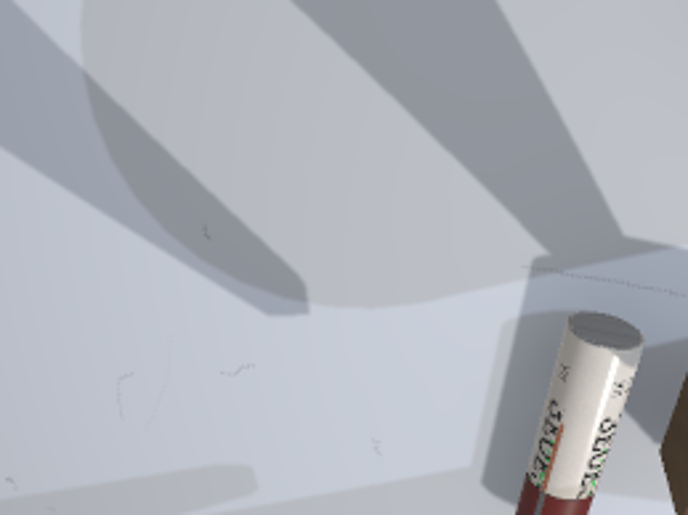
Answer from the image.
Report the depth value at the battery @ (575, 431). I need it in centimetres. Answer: 13.1 centimetres
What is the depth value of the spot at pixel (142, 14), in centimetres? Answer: 13.3 centimetres
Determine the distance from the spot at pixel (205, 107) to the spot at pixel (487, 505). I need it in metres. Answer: 0.099 metres
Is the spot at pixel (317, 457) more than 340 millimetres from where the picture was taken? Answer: No
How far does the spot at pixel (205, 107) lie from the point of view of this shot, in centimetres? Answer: 13.7 centimetres
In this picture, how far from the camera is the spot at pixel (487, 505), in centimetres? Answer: 15.8 centimetres
